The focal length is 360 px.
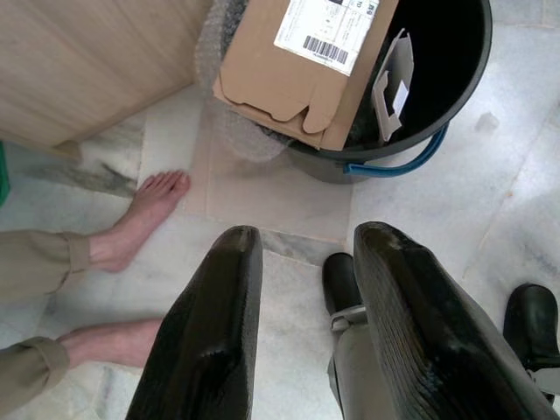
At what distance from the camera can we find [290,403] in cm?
62.5

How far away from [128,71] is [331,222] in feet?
1.417

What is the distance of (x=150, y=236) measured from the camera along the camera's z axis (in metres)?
0.716

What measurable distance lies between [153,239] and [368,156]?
48.5 centimetres

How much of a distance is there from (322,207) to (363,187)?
0.282ft

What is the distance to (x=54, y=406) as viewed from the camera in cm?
71.0

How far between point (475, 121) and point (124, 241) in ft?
2.276

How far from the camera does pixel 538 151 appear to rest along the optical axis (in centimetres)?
64.0

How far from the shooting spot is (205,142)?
2.394 feet

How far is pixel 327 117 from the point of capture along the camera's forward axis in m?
0.394

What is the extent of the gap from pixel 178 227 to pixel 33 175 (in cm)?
38.0

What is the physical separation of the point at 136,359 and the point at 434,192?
0.629 m

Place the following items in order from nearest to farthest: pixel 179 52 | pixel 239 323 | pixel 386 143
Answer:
pixel 239 323 → pixel 386 143 → pixel 179 52

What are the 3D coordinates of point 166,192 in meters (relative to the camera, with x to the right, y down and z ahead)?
(-0.224, -0.032, 0.704)

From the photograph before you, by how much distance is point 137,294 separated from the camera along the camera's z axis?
0.706m

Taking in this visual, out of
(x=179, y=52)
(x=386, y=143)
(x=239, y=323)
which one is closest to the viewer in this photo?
(x=239, y=323)

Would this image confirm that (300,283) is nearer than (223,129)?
No

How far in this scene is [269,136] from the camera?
42.4cm

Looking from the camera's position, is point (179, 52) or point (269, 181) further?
point (269, 181)

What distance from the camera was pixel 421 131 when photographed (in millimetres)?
406

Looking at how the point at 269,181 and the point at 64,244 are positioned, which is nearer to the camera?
the point at 64,244

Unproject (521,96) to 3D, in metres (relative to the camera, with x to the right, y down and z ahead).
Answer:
(0.452, -0.211, 0.659)

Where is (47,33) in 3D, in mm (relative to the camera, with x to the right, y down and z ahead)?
(-293, -222, 450)
